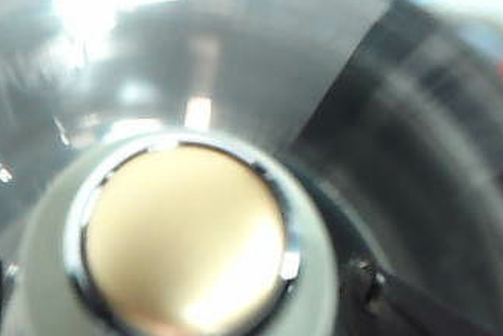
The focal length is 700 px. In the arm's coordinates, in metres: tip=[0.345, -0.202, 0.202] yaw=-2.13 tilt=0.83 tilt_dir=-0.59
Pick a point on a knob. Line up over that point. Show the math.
Knob: at (186, 262)
Going straight down, the gripper lands at: (174, 281)
Offset right in the image ≈ 0.003 m
Offset up in the image ≈ 0.003 m
Image right, in the arm's axes = (cos(yaw), sin(yaw)) = (cos(-2.13), sin(-2.13)) = (-0.531, -0.848)
Image up, in the arm's axes = (-sin(yaw), cos(yaw)) = (0.848, -0.531)
Move = offset right · image right + offset up · image up = 0.003 · (-0.531, -0.848) + 0.003 · (0.848, -0.531) = (0.001, -0.004) m
Goal = tip + move = (0.345, -0.202) + (0.001, -0.004) = (0.346, -0.206) m
Distance to move = √(0.001² + (-0.004)²) = 0.004 m
Already lined up (within 0.02 m)? 0.004 < 0.02, so yes
